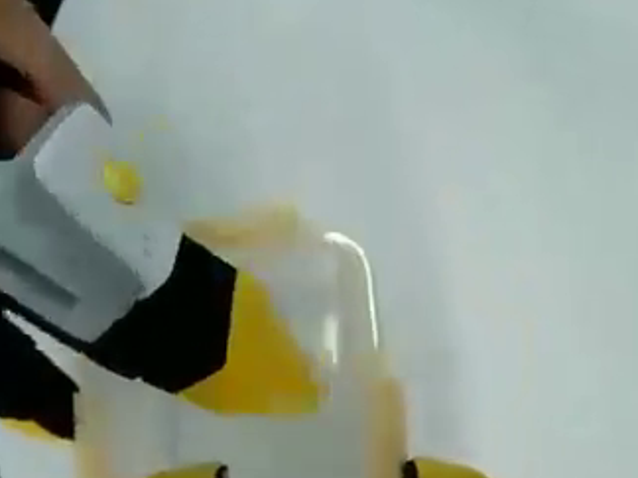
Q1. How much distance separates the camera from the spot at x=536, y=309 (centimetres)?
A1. Around 19 centimetres.

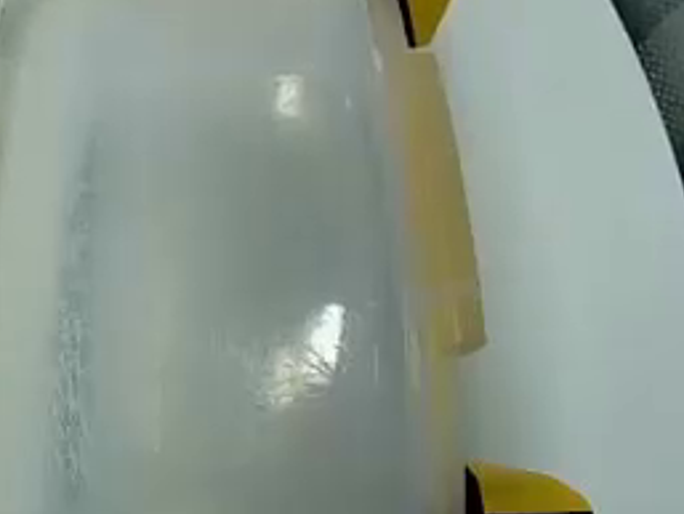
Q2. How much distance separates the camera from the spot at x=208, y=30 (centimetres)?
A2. Around 16 centimetres.

